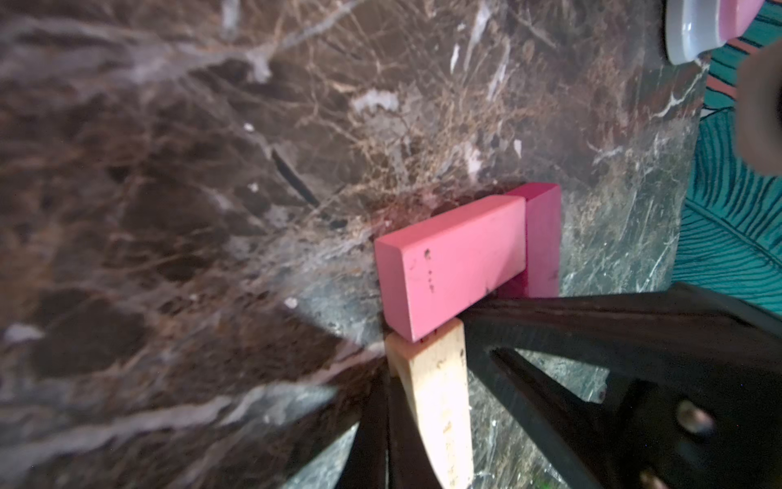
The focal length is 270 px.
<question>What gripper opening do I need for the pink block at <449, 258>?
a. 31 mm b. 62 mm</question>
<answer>a. 31 mm</answer>
